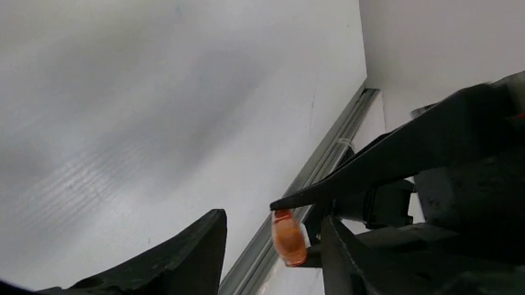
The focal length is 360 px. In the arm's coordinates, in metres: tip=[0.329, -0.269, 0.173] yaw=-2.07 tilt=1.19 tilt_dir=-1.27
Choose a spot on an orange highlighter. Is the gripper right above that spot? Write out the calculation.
Orange highlighter: at (288, 239)
Spot straight below the gripper: (271, 219)
Error right in the image: about 0.021 m
Error up in the image: about -0.016 m
Image right, in the arm's axes = (cos(yaw), sin(yaw)) = (cos(-2.07), sin(-2.07)) = (-0.479, -0.878)
Image up, in the arm's axes = (-sin(yaw), cos(yaw)) = (0.878, -0.479)
Move = error right * image right + error up * image up = 0.021 * (-0.479, -0.878) + (-0.016) * (0.878, -0.479) = (-0.024, -0.011) m
Target = tip + move = (0.329, -0.269) + (-0.024, -0.011) = (0.305, -0.280) m
Length of the move = sqrt((-0.024)^2 + (-0.011)^2) = 0.026 m
Lined up (within 0.02 m)? 0.026 >= 0.02, so no
